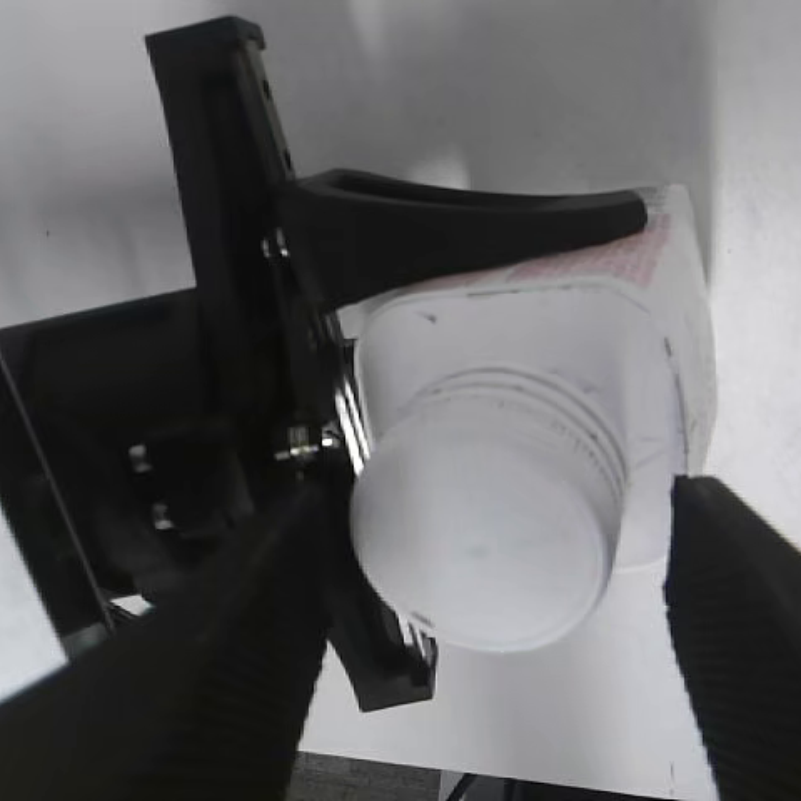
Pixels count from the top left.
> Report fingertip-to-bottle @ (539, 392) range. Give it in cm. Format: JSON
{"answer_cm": 2.4}
